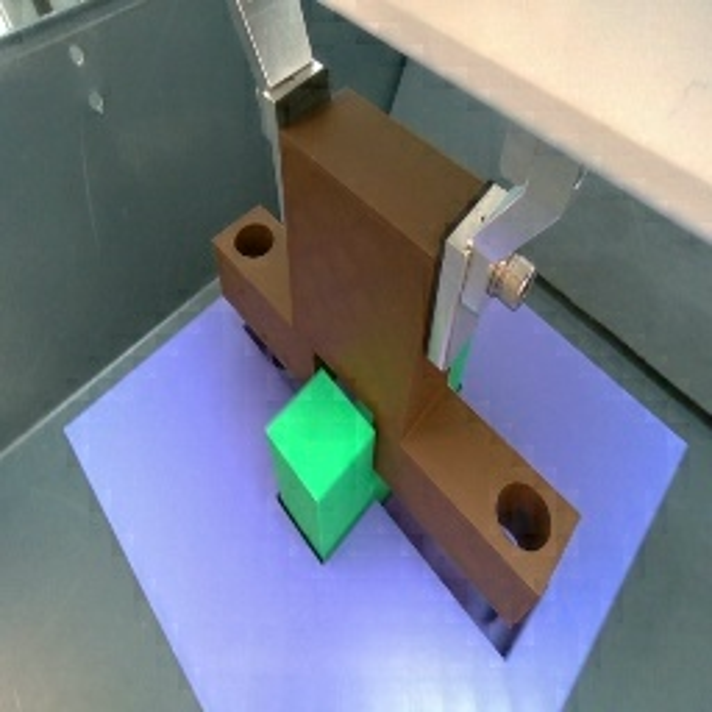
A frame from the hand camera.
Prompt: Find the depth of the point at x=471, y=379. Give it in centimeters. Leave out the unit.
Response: 23.8

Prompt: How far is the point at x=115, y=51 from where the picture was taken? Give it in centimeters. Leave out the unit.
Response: 25.0

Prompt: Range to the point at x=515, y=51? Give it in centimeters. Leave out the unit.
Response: 6.9

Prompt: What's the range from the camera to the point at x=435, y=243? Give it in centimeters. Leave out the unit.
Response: 10.9

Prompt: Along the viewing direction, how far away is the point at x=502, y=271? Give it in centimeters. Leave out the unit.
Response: 10.5

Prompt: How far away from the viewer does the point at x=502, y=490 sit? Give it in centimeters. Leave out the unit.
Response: 15.9

